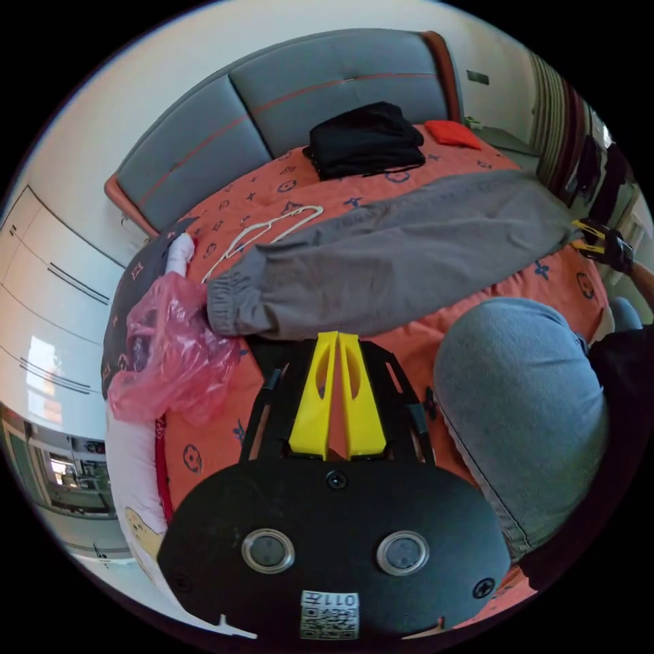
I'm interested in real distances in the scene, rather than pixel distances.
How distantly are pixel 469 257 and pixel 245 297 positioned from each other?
0.462 metres

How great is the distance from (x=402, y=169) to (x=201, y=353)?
0.786 metres

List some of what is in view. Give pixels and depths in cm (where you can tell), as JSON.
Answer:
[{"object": "pink plastic bag", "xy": [170, 347], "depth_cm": 29.2}, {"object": "brown-grey long pants", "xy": [402, 252], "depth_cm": 32.8}, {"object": "elastic cuff", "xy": [228, 300], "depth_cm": 36.5}, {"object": "white hanger", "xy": [264, 227]}, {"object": "grey headboard", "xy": [327, 85]}, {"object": "red cloth", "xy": [453, 133]}]

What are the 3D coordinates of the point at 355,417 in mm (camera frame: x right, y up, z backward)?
(10, -33, -72)

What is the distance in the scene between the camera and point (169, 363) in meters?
0.287

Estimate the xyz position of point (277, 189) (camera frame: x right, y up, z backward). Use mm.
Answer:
(-206, 568, -623)

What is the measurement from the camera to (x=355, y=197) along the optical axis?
1.564 ft

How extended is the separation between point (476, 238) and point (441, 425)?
372mm

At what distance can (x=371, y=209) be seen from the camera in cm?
39.6

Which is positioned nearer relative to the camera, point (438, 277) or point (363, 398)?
point (363, 398)

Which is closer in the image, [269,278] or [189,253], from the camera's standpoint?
[269,278]

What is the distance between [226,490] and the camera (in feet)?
0.134

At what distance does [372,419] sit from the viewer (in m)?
0.070

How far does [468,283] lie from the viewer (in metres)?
0.299

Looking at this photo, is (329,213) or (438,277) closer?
(438,277)

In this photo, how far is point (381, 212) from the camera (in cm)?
38.9

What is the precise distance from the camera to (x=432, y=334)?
0.300 m

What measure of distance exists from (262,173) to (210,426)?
1092mm
